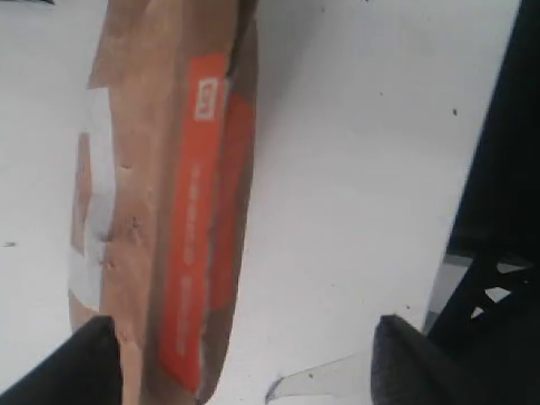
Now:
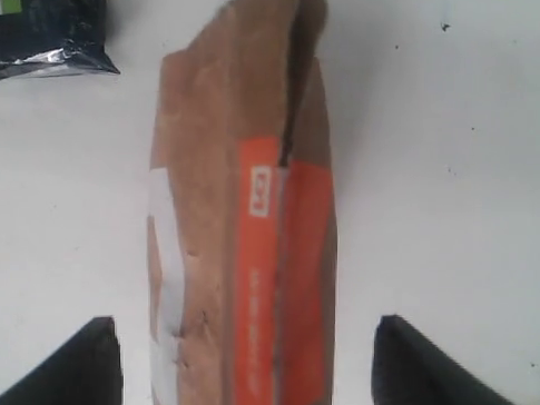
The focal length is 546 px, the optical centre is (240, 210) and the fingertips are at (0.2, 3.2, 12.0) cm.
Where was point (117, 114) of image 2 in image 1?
[49, 44]
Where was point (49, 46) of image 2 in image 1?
out of view
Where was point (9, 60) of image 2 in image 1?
out of view
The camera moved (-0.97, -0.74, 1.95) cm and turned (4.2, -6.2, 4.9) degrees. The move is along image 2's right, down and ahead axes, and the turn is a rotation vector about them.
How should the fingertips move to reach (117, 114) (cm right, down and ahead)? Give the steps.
In image 1: (49, 44)
Lens distortion: small, but the parallax is too slight for a reliable depth
Depth by eye ≈ 26.6 cm
Right of the camera = (x - centre x) × depth / focal length = (117 - 240) × 26.6 / 546 = -6.0 cm
Down from the camera = (y - centre y) × depth / focal length = (114 - 210) × 26.6 / 546 = -4.7 cm
Offset = (right, down, depth) - fingertips = (-6.0, -4.7, 26.6) - (0.2, 3.2, 12.0) = (-6.2, -7.9, 14.6) cm
Between the fingers? no
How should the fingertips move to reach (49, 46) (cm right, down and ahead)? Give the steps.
In image 1: out of view, so can't triangulate
Depth by eye ≈ 24.3 cm
Right of the camera = (x - centre x) × depth / focal length = (49 - 240) × 24.3 / 546 = -8.5 cm
Down from the camera = (y - centre y) × depth / focal length = (46 - 210) × 24.3 / 546 = -7.3 cm
Offset = (right, down, depth) - fingertips = (-8.5, -7.3, 24.3) - (0.2, 3.2, 12.0) = (-8.7, -10.5, 12.3) cm
Between the fingers? no
